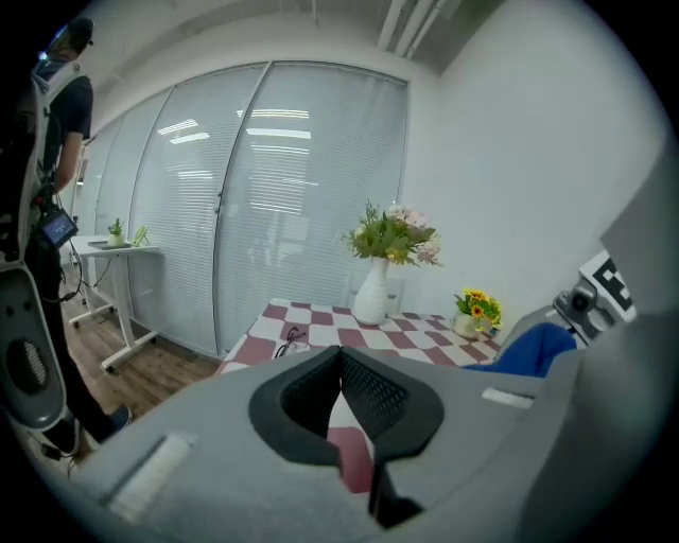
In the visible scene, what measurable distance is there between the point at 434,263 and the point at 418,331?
0.226 m

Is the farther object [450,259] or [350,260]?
[350,260]

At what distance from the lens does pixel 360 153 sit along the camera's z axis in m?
0.861

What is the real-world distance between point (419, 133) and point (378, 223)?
102.7 cm

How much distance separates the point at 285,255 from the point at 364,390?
0.915 metres

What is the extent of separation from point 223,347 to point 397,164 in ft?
5.747

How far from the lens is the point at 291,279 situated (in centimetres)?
93.7

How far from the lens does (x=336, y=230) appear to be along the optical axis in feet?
3.036

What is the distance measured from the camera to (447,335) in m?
0.441

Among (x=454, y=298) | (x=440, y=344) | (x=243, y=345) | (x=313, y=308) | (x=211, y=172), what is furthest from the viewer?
(x=211, y=172)

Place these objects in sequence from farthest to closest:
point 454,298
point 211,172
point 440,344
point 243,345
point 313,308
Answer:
point 211,172 > point 454,298 > point 313,308 > point 440,344 > point 243,345

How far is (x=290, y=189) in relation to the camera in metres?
0.859

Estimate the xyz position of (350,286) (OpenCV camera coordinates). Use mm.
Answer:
(65, 97, 927)

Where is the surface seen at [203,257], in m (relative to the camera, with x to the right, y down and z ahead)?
(-0.877, -0.085, 0.848)

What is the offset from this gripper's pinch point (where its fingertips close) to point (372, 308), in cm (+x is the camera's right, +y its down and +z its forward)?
(8.8, 5.6, 33.8)

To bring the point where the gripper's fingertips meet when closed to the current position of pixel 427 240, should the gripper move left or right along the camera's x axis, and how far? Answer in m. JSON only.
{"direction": "right", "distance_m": 0.199}

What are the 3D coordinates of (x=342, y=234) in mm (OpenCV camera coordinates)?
(16, -210, 933)

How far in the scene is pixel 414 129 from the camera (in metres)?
0.827

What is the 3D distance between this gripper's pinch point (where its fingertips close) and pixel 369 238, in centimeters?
34.7

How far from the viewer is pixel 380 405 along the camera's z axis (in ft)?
0.204

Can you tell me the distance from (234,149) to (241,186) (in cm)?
28.0

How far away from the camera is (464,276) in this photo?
0.624 metres

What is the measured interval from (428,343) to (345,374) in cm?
40.3

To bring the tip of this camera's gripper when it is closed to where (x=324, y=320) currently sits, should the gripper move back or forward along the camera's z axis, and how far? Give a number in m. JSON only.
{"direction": "forward", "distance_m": 0.328}

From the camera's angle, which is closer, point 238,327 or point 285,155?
point 285,155

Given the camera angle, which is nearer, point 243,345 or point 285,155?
point 243,345

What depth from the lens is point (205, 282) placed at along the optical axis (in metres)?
0.872
